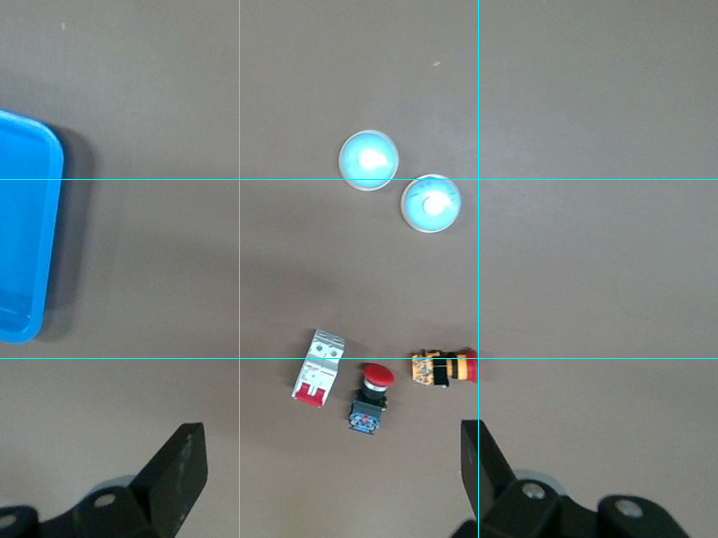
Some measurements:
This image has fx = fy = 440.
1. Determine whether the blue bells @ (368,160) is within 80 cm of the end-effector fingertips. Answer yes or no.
yes
